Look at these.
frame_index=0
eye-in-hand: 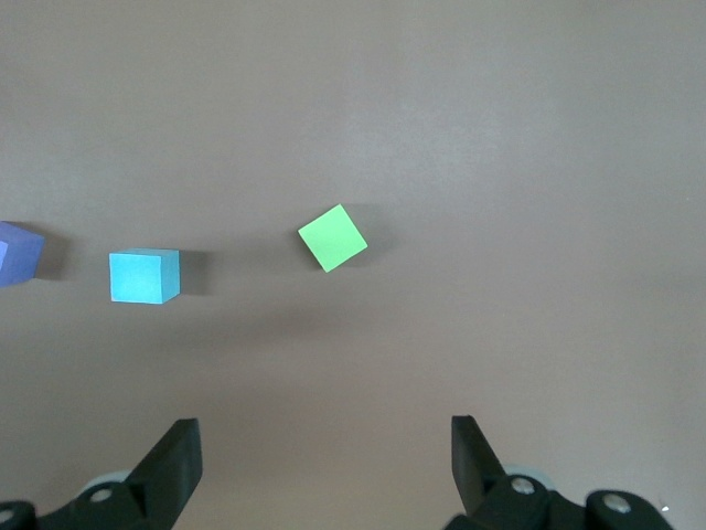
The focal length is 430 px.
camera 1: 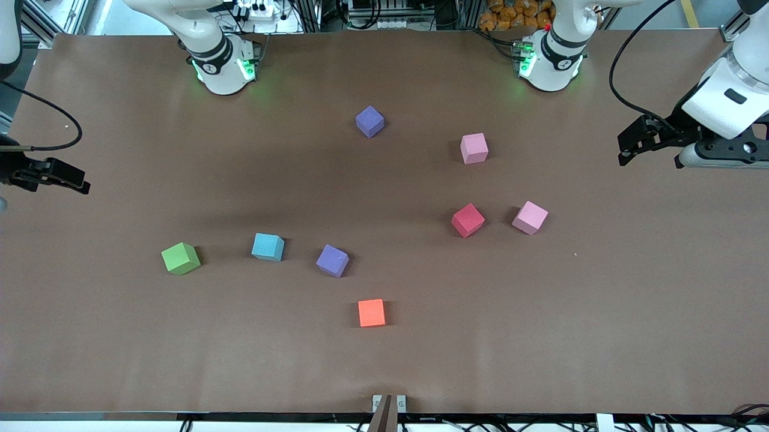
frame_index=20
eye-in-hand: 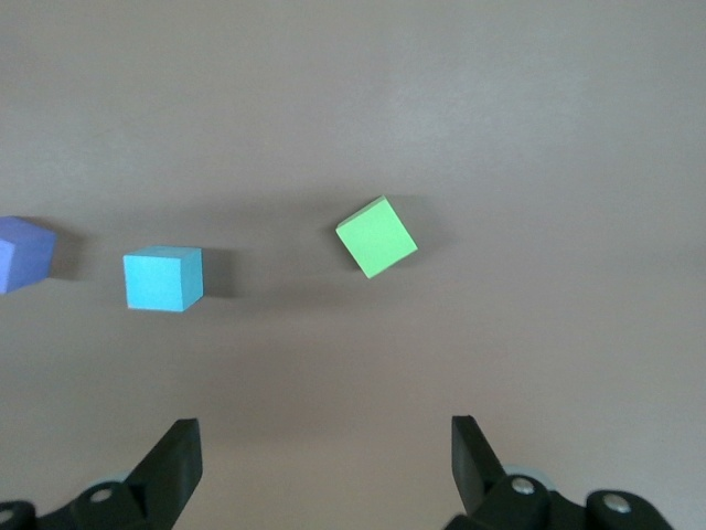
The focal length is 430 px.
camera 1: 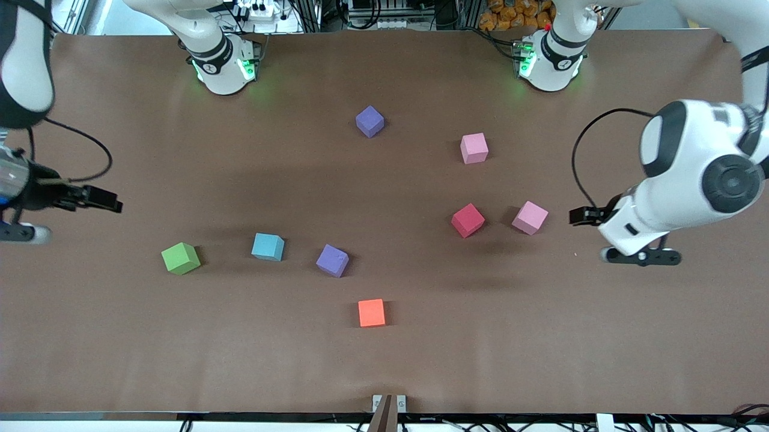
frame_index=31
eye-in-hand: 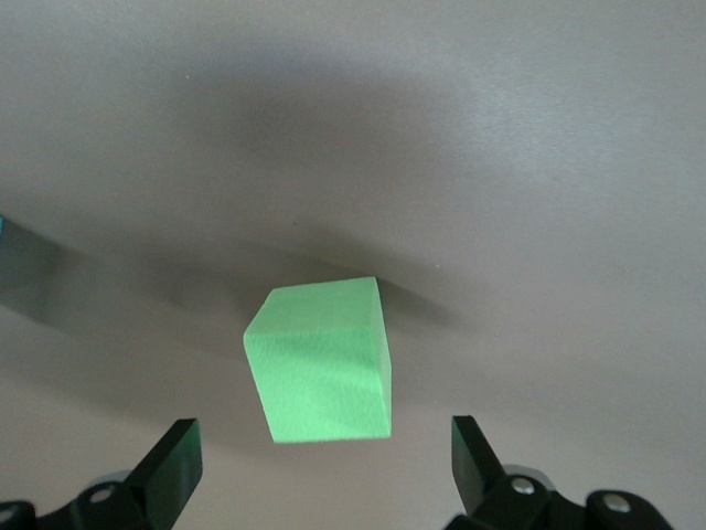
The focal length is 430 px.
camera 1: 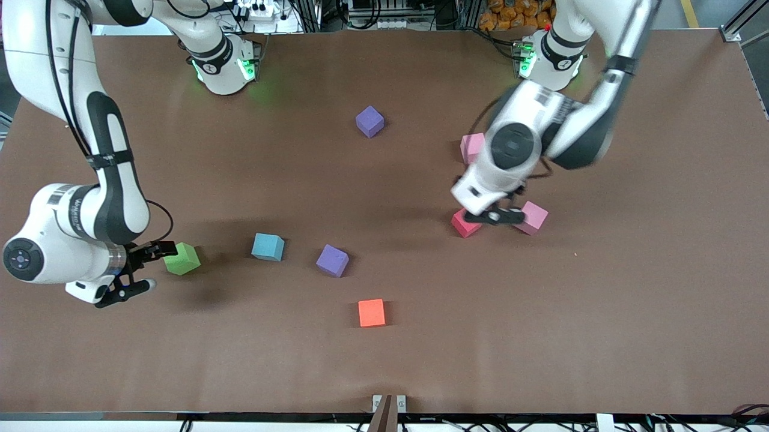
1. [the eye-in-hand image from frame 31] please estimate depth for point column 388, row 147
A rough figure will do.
About 21 cm
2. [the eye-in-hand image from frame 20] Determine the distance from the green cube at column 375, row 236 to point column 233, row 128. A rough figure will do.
About 20 cm
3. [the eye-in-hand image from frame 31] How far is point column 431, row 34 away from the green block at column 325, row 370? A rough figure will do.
About 16 cm
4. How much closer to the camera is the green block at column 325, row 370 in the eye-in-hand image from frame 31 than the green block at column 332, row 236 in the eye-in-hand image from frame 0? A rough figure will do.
31 cm
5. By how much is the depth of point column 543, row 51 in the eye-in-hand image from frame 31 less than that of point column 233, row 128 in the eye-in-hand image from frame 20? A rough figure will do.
27 cm
